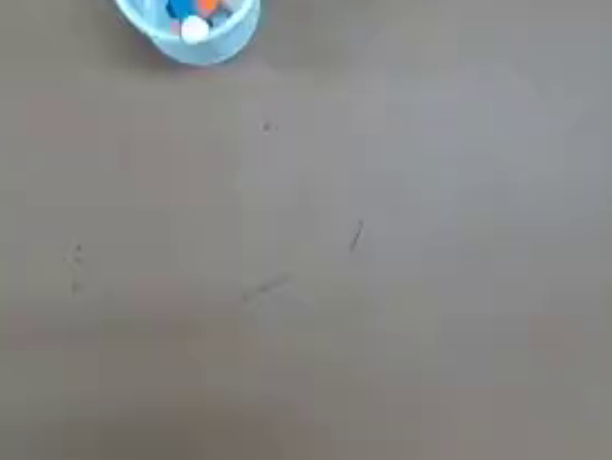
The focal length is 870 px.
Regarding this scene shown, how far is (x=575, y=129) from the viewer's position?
1.998 feet

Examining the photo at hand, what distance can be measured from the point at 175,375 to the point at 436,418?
188mm

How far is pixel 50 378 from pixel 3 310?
0.190 ft

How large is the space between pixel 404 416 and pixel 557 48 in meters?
0.28

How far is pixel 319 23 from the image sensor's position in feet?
2.00

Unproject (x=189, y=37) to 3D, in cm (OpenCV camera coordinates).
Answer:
(-6.5, -10.7, 49.3)

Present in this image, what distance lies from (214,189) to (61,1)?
0.17 meters

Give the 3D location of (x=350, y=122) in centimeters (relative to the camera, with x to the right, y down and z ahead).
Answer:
(3.1, -7.4, 61.0)

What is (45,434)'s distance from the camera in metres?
0.61

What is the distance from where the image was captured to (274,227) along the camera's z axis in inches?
24.07

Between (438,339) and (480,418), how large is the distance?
0.07 m

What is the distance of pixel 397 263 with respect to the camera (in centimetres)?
61.1

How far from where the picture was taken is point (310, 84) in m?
0.61

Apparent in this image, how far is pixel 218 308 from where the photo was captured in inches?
24.11

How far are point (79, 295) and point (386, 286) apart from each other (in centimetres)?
21.6

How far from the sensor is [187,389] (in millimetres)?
613

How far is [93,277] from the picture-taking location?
612mm

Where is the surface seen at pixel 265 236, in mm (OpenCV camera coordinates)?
(-28, 5, 611)
